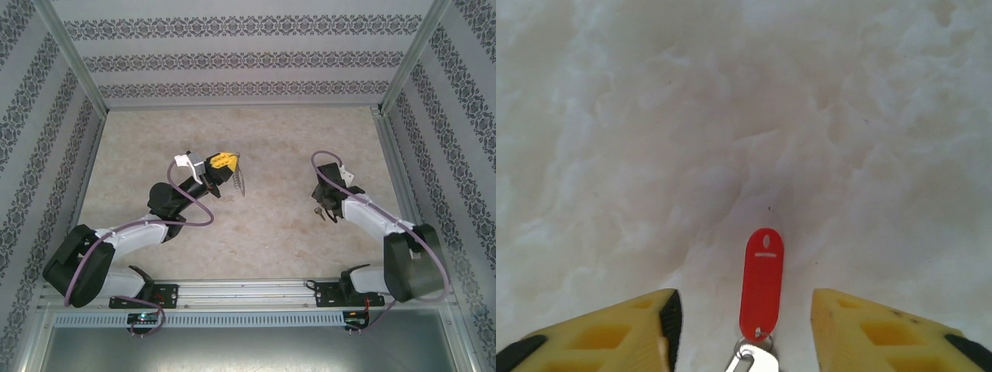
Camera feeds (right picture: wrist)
What is the forward (approach-axis) distance from the jaw tips to the red tag at (761, 281)? A rough figure will do. Answer in a sentence.
Measured along the approach axis, the fingertips are short of the red tag at (761, 281) by 36 mm.
Is the red tag at (761, 281) left or right of the gripper, and by how much? A rough figure will do. Answer in a sentence.
Relative to the jaws, the side-to-side position of the red tag at (761, 281) is 7 mm right.
